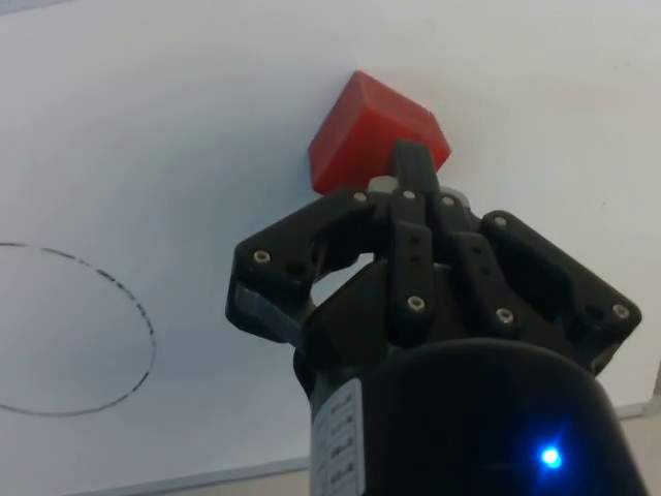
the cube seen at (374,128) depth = 28 centimeters
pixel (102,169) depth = 34 centimeters
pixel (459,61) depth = 32 centimeters
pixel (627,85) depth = 33 centimeters
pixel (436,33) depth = 31 centimeters
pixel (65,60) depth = 31 centimeters
